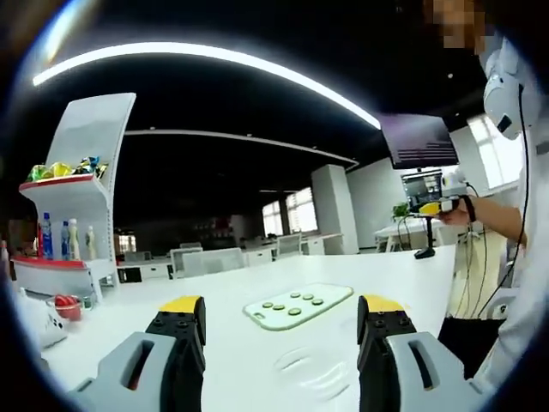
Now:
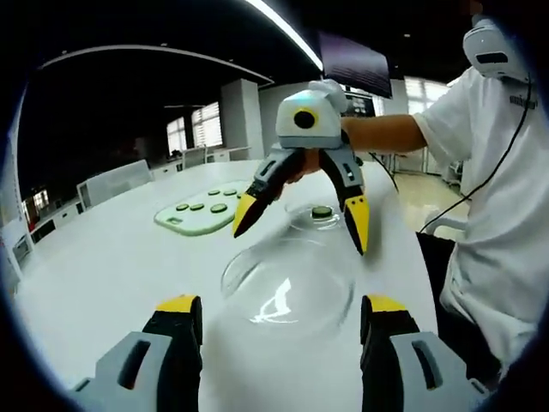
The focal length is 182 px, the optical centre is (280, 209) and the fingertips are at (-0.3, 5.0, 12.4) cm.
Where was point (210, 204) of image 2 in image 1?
[289, 307]
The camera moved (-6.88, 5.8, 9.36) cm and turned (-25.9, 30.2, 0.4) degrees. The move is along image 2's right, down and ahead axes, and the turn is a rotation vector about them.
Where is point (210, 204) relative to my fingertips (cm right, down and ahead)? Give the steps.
In image 1: (289, 307)
Lens distortion: too large to triangulate
Depth by eye ≈ 34.7 cm
Right of the camera ≈ -14.0 cm
Down from the camera ≈ -0.9 cm
From the fingertips = (right, down, depth) − fingertips = (-14.0, -0.9, 34.7) − (-0.3, 5.0, 12.4) = (-13.7, -5.9, 22.3) cm
If I closed now, would that point be between the fingertips? no
